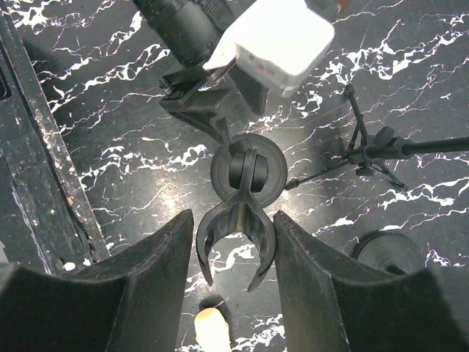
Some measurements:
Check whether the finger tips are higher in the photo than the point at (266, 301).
yes
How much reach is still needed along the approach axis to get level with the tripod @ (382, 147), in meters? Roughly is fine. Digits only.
0.13
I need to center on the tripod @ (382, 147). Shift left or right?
right
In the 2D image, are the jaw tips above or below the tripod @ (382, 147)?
below
